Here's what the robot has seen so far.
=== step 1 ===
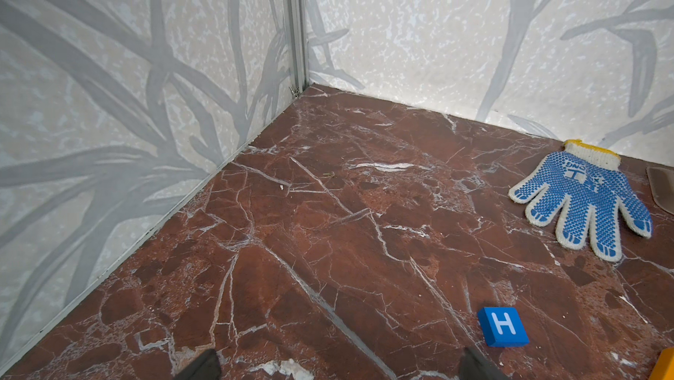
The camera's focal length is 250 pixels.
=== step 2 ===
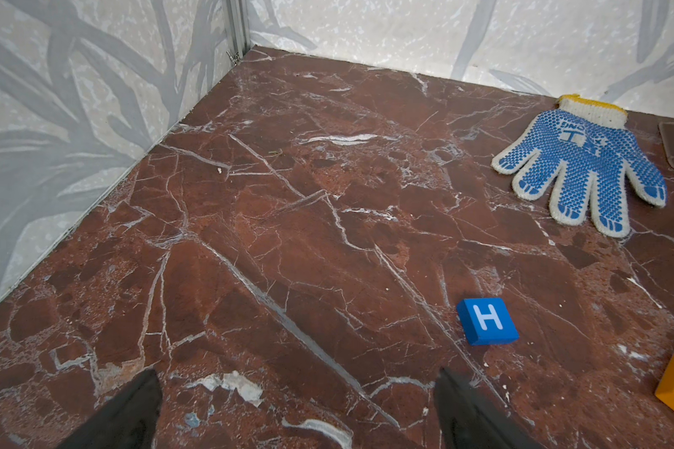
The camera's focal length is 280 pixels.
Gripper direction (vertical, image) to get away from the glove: down.
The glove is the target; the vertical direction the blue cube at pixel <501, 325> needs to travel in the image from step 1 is up.
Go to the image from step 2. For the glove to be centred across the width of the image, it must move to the left.
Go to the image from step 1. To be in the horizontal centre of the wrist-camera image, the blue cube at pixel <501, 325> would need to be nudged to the left.
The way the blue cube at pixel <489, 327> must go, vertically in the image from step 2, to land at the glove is up.
